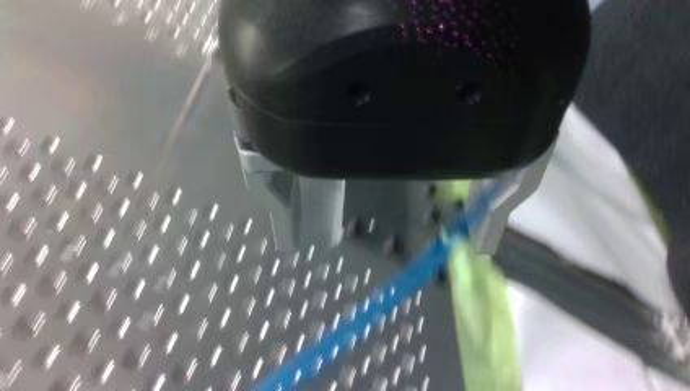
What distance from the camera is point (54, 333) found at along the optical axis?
0.617ft

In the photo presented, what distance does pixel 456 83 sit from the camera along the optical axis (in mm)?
78

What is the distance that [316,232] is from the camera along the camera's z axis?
0.30 metres

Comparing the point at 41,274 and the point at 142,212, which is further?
the point at 142,212

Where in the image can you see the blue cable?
(383, 294)

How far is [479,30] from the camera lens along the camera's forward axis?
0.239ft

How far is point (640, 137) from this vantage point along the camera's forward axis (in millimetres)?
776

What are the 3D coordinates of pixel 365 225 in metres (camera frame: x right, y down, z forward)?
(0.010, 0.010, 0.323)

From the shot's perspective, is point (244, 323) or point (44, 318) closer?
point (44, 318)

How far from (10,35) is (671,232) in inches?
29.54

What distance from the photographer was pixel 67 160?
23.5cm

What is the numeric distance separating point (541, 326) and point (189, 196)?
0.27 metres

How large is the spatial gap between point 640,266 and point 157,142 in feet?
1.82

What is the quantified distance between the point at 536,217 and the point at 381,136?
0.43m

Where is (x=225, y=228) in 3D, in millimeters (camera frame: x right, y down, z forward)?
(-66, 9, 262)

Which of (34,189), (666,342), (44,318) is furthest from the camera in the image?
(666,342)

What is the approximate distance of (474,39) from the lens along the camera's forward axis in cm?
7.3

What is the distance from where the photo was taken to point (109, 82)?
0.913 ft
